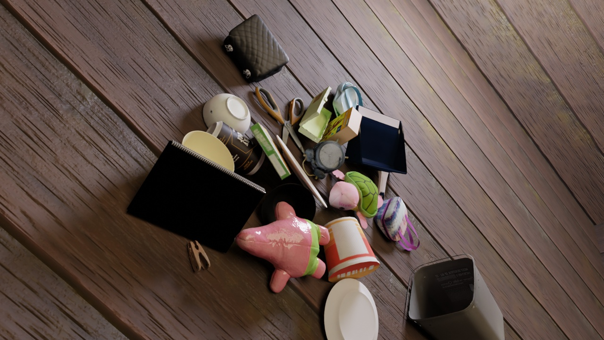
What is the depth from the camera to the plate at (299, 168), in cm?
103.1
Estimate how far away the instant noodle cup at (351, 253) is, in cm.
103.6
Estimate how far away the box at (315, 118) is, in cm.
120.6
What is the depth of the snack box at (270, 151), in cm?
99.7
